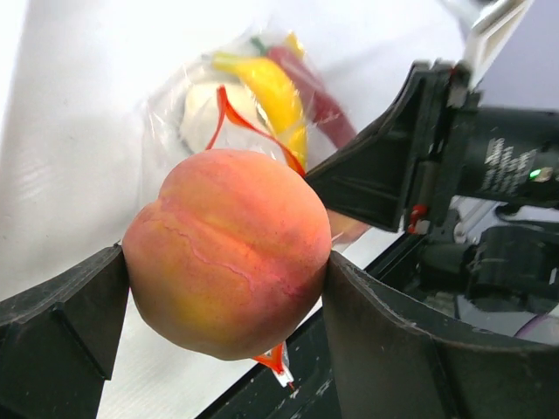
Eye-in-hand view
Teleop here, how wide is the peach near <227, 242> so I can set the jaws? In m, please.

approximately 0.065 metres

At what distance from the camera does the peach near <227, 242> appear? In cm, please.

approximately 12.1 centimetres

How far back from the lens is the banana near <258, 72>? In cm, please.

approximately 34.0 centimetres

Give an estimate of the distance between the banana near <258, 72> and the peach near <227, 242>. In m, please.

approximately 0.259 metres

